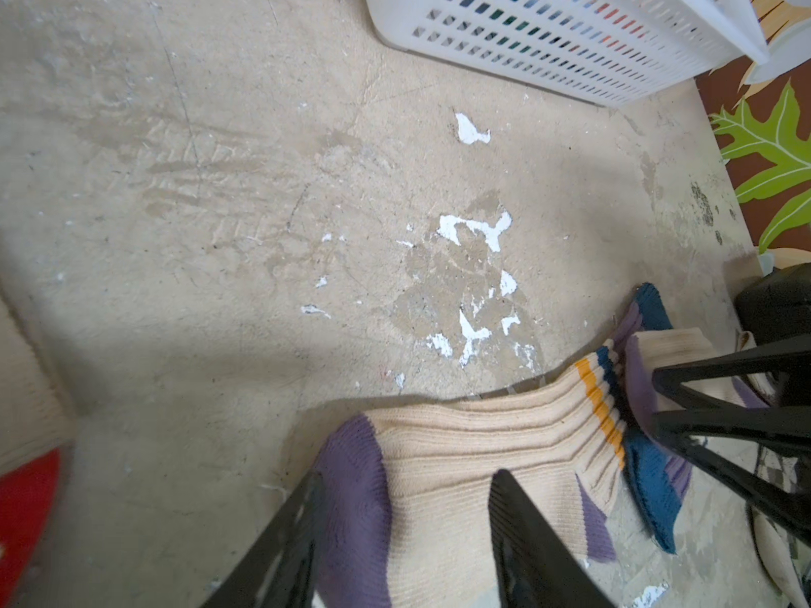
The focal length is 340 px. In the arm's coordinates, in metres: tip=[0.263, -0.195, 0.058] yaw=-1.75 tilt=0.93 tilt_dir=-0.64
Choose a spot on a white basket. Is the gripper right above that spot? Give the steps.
White basket: at (603, 51)
Where the gripper would land: (361, 476)
Gap right in the picture ≈ 0.139 m
Gap up in the picture ≈ 0.233 m
Picture right, in the arm's axes = (cos(yaw), sin(yaw)) = (cos(-1.75), sin(-1.75)) = (-0.178, -0.984)
Picture up, in the arm's axes = (-sin(yaw), cos(yaw)) = (0.984, -0.178)
Move = gap right * picture right + gap up * picture up = 0.139 * (-0.178, -0.984) + 0.233 * (0.984, -0.178) = (0.205, -0.178) m
Target = tip + move = (0.263, -0.195) + (0.205, -0.178) = (0.468, -0.373) m
Length of the move = sqrt(0.205^2 + (-0.178)^2) = 0.271 m
Lined up (within 0.02 m)? 0.271 >= 0.02, so no
